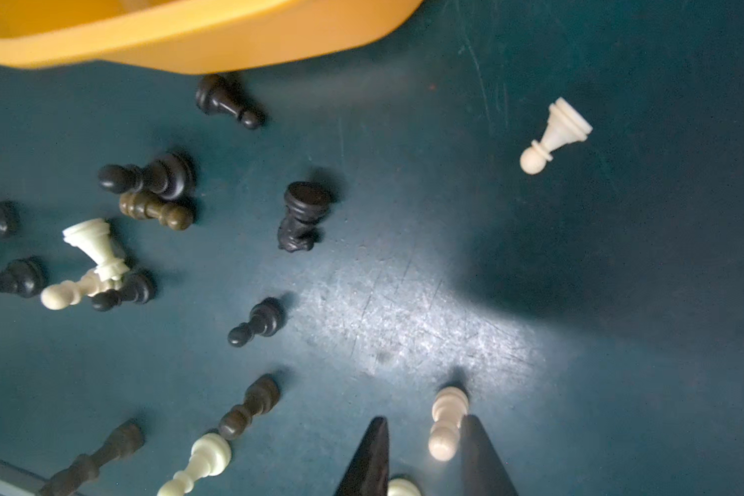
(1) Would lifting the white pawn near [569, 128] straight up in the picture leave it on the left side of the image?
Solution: No
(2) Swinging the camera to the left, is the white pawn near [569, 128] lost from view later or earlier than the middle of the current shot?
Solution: Earlier
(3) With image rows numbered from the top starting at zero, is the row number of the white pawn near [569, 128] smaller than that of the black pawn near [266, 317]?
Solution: Yes
